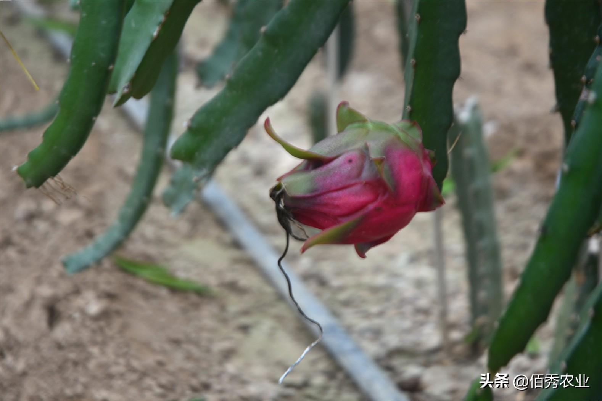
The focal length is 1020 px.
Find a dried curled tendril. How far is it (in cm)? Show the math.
Pixel: (289, 233)
Endpoints: (280, 187), (302, 359)
Apparent size = √((302 - 280)² + (359 - 187)²) = 173 px
Actual size ≈ 13.8 cm
Distance = focal length · actual size / apparent size = 1020 · 13.8 / 173 = 81.4 cm
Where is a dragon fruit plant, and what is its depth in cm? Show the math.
Pixel: (359, 181)
Endpoints: (274, 200), (433, 164)
Apparent size = √((433 - 274)² + (200 - 164)²) = 163 px
Actual size ≈ 12.8 cm
Distance = focal length · actual size / apparent size = 1020 · 12.8 / 163 = 80.1 cm
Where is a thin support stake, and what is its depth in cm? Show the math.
Pixel: (441, 278)
Endpoints: (437, 209), (445, 352)
Apparent size = √((445 - 437)² + (352 - 209)²) = 143 px
Actual size ≈ 18.0 cm
Distance = focal length · actual size / apparent size = 1020 · 18.0 / 143 = 128.4 cm
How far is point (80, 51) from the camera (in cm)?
88.4
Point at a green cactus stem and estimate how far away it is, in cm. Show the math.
Pixel: (477, 220)
Endpoints: (466, 103), (484, 344)
Apparent size = √((484 - 466)² + (344 - 103)²) = 242 px
Actual size ≈ 29.8 cm
Distance = focal length · actual size / apparent size = 1020 · 29.8 / 242 = 125.6 cm
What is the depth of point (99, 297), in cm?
127.4
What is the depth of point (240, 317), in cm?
134.9
